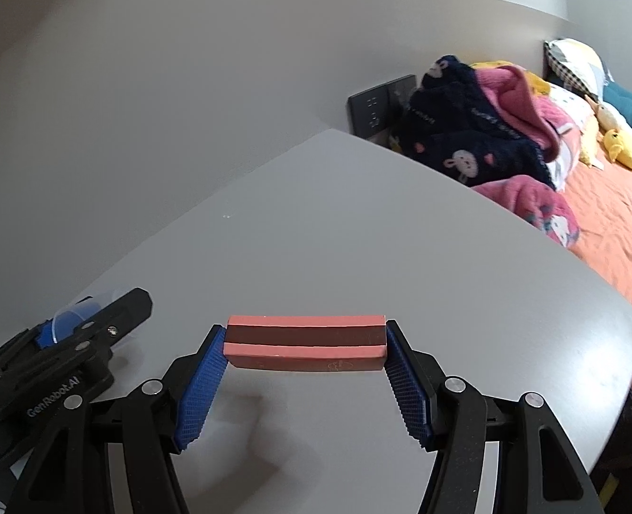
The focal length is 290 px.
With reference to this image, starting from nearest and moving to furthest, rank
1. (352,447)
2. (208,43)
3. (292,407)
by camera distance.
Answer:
(352,447)
(292,407)
(208,43)

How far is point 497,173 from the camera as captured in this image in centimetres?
34.8

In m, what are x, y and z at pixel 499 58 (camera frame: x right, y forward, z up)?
(0.584, 0.611, 0.619)

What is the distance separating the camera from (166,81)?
0.25 meters

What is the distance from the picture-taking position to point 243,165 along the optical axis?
377 mm

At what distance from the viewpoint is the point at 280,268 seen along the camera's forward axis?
267mm

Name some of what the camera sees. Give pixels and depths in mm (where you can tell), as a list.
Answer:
- dark wall socket [380, 108]: 453 mm
- orange sheet [626, 221]
- table [351, 245]: 267 mm

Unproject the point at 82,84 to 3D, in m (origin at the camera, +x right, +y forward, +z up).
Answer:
(-0.241, 0.187, 0.182)

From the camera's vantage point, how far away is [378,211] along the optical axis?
288mm

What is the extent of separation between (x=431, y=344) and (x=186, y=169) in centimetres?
33.1

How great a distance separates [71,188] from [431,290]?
390 mm

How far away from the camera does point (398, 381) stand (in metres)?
0.09

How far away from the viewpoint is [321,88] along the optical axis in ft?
1.24

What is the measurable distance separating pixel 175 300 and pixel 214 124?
21.6 cm

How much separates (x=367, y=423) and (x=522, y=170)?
1.245 feet

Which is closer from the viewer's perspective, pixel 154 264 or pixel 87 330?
pixel 87 330

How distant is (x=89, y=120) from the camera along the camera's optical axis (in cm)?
21.6

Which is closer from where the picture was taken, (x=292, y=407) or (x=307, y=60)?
(x=292, y=407)
